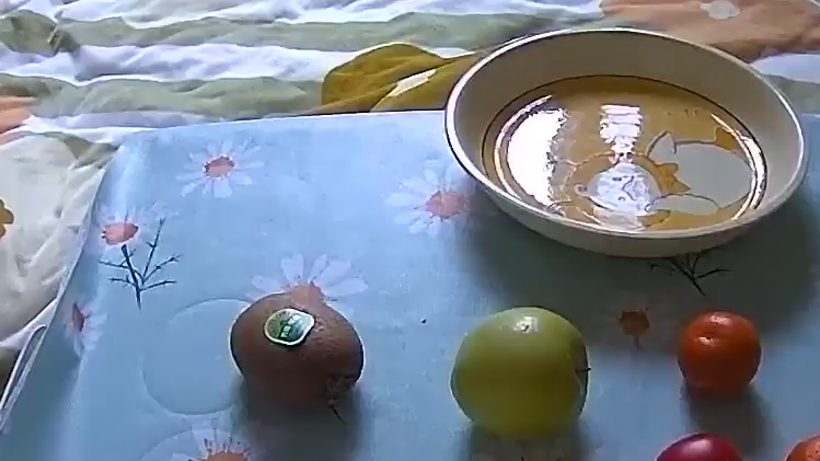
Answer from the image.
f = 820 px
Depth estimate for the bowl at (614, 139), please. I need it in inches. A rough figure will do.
18 in
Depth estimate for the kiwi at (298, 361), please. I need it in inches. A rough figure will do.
13 in
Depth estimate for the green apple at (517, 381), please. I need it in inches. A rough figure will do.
12 in
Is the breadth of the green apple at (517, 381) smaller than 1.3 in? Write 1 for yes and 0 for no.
0
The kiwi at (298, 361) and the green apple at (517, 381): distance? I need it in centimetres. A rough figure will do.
9 cm
